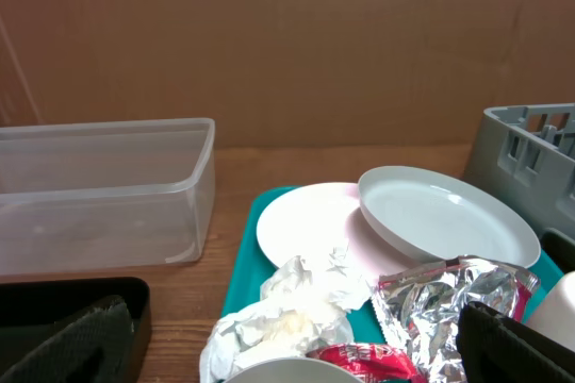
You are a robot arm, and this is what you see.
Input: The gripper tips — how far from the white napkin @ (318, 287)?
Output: 15.7 centimetres
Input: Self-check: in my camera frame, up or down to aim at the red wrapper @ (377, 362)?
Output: Down
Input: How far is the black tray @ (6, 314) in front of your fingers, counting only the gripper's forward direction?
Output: 14.2 centimetres
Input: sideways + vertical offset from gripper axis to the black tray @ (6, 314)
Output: 24.3 centimetres left, 14.7 centimetres down
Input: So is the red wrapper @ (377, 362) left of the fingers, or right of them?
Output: Right
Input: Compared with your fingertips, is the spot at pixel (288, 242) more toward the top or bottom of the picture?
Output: Top
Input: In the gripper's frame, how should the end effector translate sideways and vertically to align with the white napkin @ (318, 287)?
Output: 1.7 centimetres right, 9.8 centimetres down
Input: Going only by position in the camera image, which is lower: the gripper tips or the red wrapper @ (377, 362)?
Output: The red wrapper @ (377, 362)
